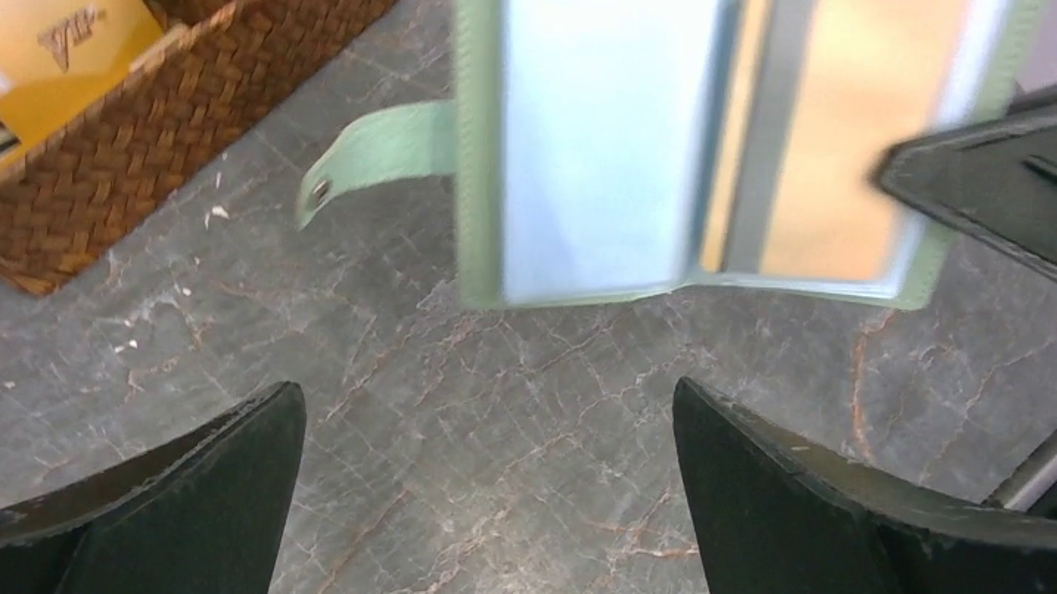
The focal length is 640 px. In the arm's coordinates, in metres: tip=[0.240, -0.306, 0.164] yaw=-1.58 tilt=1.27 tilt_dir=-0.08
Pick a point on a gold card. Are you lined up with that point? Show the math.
Gold card: at (40, 43)
Going straight down, the gripper lands at: (408, 479)
Gap right in the image ≈ -0.174 m
Gap up in the image ≈ 0.175 m
Image right, in the arm's axes = (cos(yaw), sin(yaw)) = (cos(-1.58), sin(-1.58)) = (-0.009, -1.000)
Image up, in the arm's axes = (-sin(yaw), cos(yaw)) = (1.000, -0.009)
Move = gap right * image right + gap up * image up = -0.174 * (-0.009, -1.000) + 0.175 * (1.000, -0.009) = (0.177, 0.172) m
Goal = tip + move = (0.240, -0.306) + (0.177, 0.172) = (0.417, -0.134) m
Length of the move = sqrt(0.177^2 + 0.172^2) = 0.247 m
Lined up (within 0.02 m)? 0.247 >= 0.02, so no
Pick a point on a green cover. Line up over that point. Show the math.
Green cover: at (391, 146)
Going straight down, the gripper lands at: (408, 479)
Gap right in the image ≈ -0.026 m
Gap up in the image ≈ 0.074 m
Image right, in the arm's axes = (cos(yaw), sin(yaw)) = (cos(-1.58), sin(-1.58)) = (-0.009, -1.000)
Image up, in the arm's axes = (-sin(yaw), cos(yaw)) = (1.000, -0.009)
Move = gap right * image right + gap up * image up = -0.026 * (-0.009, -1.000) + 0.074 * (1.000, -0.009) = (0.074, 0.025) m
Goal = tip + move = (0.240, -0.306) + (0.074, 0.025) = (0.314, -0.281) m
Length of the move = sqrt(0.074^2 + 0.025^2) = 0.078 m
Already lined up (within 0.02 m)? 0.078 >= 0.02, so no
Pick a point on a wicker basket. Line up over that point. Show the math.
Wicker basket: at (36, 220)
Going straight down, the gripper lands at: (408, 479)
Gap right in the image ≈ -0.148 m
Gap up in the image ≈ 0.083 m
Image right, in the arm's axes = (cos(yaw), sin(yaw)) = (cos(-1.58), sin(-1.58)) = (-0.009, -1.000)
Image up, in the arm's axes = (-sin(yaw), cos(yaw)) = (1.000, -0.009)
Move = gap right * image right + gap up * image up = -0.148 * (-0.009, -1.000) + 0.083 * (1.000, -0.009) = (0.084, 0.147) m
Goal = tip + move = (0.240, -0.306) + (0.084, 0.147) = (0.324, -0.159) m
Length of the move = sqrt(0.084^2 + 0.147^2) = 0.169 m
Already lined up (within 0.02 m)? 0.169 >= 0.02, so no
